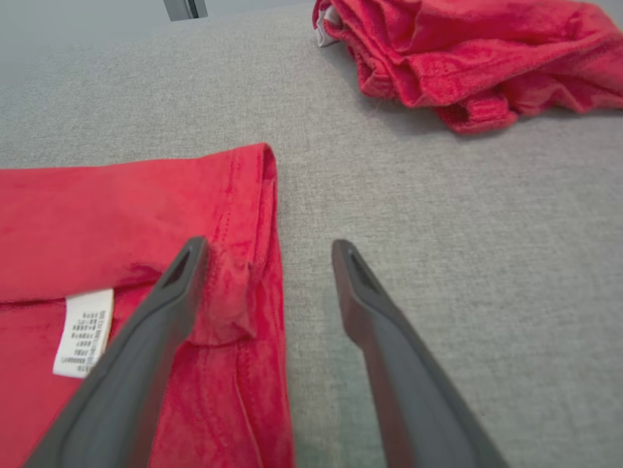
(1) As seen in the photo, which lies farther from the camera: the white label @ (83, 332) or the point at (92, 19)?
Solution: That would be the point at (92, 19).
(2) Relative to the point at (324, 258), how far back does the point at (621, 59) sit?
Solution: About 25 mm further away.
(3) The point at (597, 221) vs the point at (28, 136): is the first one nearer the camera?
Solution: yes
(4) In this photo, does the point at (41, 259) lie less than 62 mm from the point the shot was taken from?
Solution: no
(5) What distance separates the point at (300, 156) from the camera?
Solution: That's 168 mm.
(6) Estimate the distance that separates the white label @ (83, 332) and the point at (597, 221).
Solution: Best guess: 215 mm.
